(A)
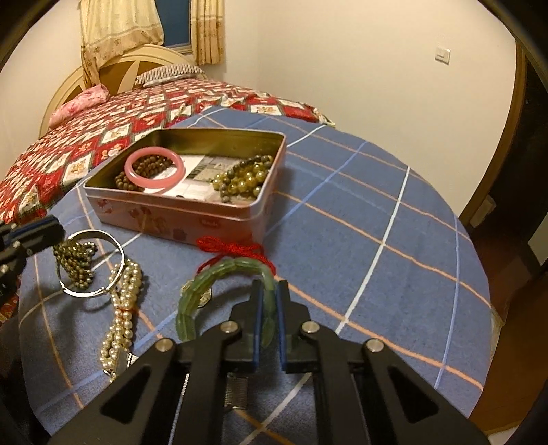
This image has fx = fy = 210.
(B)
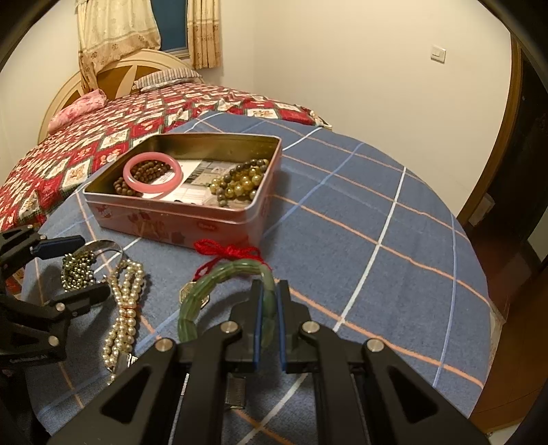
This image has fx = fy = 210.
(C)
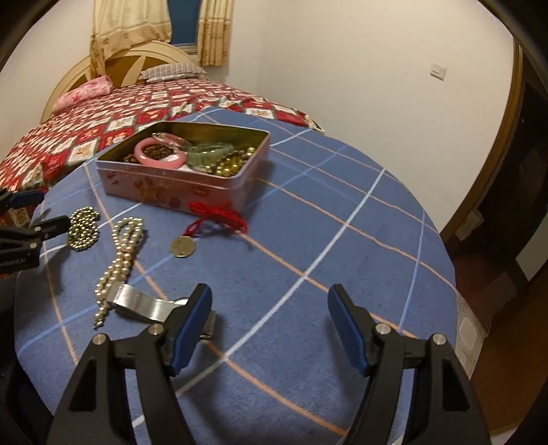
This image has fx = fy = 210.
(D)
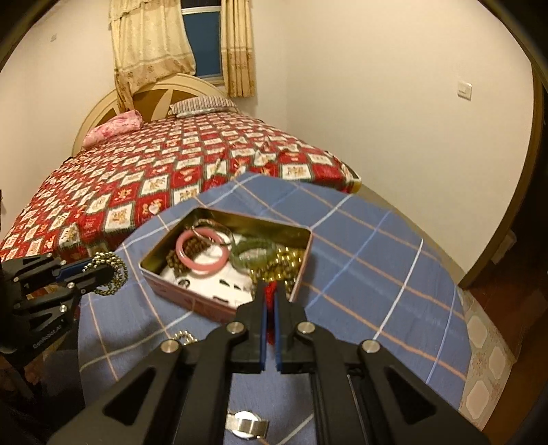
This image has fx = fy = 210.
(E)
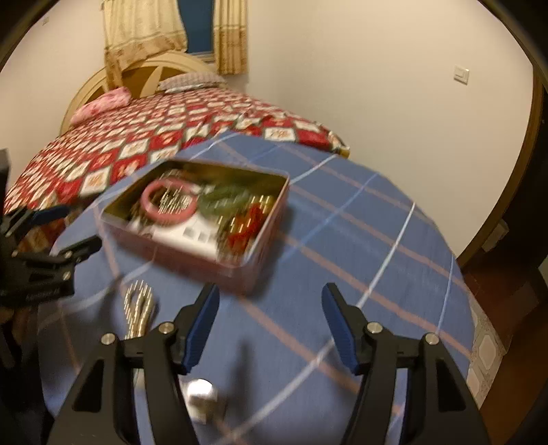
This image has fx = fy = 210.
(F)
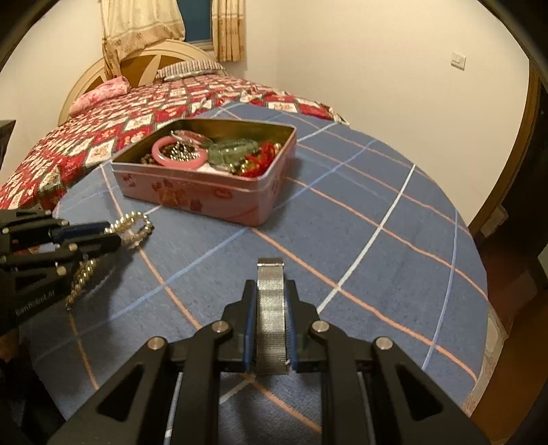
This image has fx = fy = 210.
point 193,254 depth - 6.6 in
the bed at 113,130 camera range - 15.9 in
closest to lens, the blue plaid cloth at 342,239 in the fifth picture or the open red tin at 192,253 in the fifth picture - The open red tin
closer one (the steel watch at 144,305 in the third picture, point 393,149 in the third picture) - The steel watch at 144,305 in the third picture
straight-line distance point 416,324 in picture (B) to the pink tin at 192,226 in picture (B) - 7.6 in
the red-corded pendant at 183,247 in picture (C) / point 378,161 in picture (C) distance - 56.5 in
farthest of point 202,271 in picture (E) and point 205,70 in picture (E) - Point 205,70 in picture (E)
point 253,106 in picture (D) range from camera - 85.5 in
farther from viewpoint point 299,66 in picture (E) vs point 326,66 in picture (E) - Point 299,66 in picture (E)
